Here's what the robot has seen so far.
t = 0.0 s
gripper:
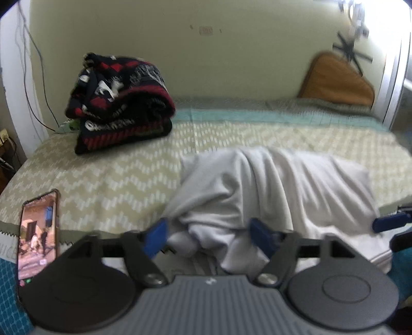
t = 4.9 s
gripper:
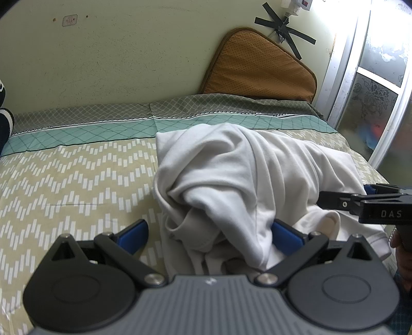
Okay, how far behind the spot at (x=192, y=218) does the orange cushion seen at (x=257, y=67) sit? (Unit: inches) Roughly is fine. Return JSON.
{"value_in": 13}

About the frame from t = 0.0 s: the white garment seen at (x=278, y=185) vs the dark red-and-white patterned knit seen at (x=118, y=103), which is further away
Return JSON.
{"value": "dark red-and-white patterned knit"}

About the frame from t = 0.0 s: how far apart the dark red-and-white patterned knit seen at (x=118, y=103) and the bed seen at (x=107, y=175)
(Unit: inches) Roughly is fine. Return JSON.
{"value_in": 5}

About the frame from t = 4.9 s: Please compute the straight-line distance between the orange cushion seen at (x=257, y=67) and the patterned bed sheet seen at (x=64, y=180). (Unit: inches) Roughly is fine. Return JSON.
{"value_in": 19}

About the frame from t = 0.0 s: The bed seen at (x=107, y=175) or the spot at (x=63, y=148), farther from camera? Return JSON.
{"value": "spot at (x=63, y=148)"}

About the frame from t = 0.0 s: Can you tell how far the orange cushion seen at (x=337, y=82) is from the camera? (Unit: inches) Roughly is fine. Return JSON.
{"value_in": 20}

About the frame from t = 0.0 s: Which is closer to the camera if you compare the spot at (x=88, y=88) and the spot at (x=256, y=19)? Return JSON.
{"value": "spot at (x=88, y=88)"}

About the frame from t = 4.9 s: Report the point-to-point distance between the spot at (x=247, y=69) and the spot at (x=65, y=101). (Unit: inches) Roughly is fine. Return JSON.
{"value_in": 17}

